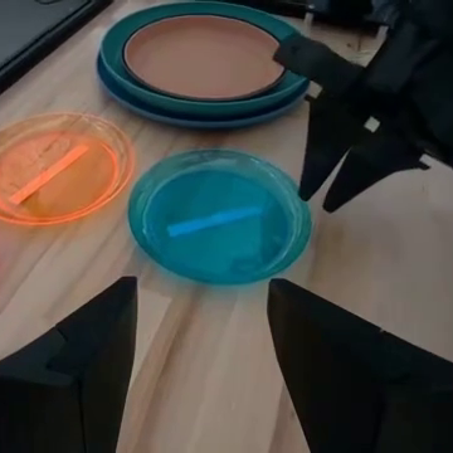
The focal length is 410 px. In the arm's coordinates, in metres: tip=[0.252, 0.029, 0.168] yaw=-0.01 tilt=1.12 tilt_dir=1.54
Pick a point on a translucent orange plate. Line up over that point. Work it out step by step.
Translucent orange plate: pixel (50, 169)
Where the gripper would land: below the picture
Offset right in the picture ≈ -0.125 m
Offset up in the picture ≈ 0.262 m
Picture right, in the arm's axes = (cos(yaw), sin(yaw)) = (cos(-0.01), sin(-0.01)) = (1.000, -0.010)
Picture up, in the arm's axes = (-sin(yaw), cos(yaw)) = (0.010, 1.000)
Move = offset right · picture right + offset up · picture up = -0.125 · (1.000, -0.010) + 0.262 · (0.010, 1.000) = (-0.122, 0.263) m
New position = tip + move = (0.252, 0.029) + (-0.122, 0.263) = (0.130, 0.292) m
Length of the move = √((-0.122)² + 0.263²) = 0.290 m
Lined up to begin with (within 0.02 m)? 0.290 ≥ 0.02, so no
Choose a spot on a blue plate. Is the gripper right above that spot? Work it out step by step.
Blue plate: pixel (218, 213)
Where the gripper would land: below the picture
Offset right in the picture ≈ 0.037 m
Offset up in the picture ≈ 0.203 m
Picture right, in the arm's axes = (cos(yaw), sin(yaw)) = (cos(-0.01), sin(-0.01)) = (1.000, -0.010)
Picture up, in the arm's axes = (-sin(yaw), cos(yaw)) = (0.010, 1.000)
Move = offset right · picture right + offset up · picture up = 0.037 · (1.000, -0.010) + 0.203 · (0.010, 1.000) = (0.039, 0.203) m
New position = tip + move = (0.252, 0.029) + (0.039, 0.203) = (0.291, 0.232) m
Length of the move = √(0.039² + 0.203²) = 0.207 m
Lined up (within 0.02 m)? 0.207 ≥ 0.02, so no
